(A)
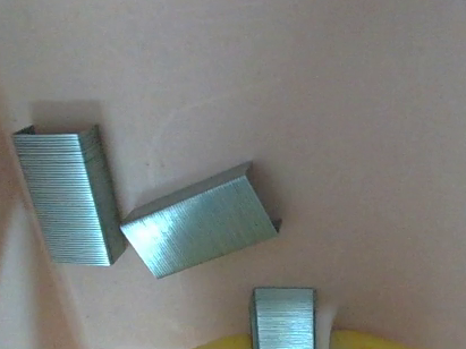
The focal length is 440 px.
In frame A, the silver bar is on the left.
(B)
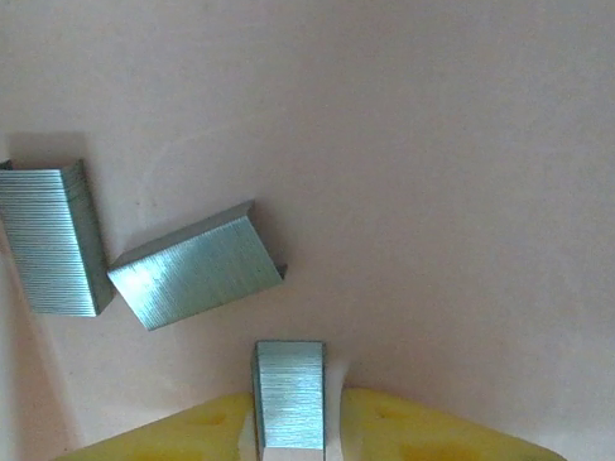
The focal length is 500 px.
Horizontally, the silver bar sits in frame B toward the left.
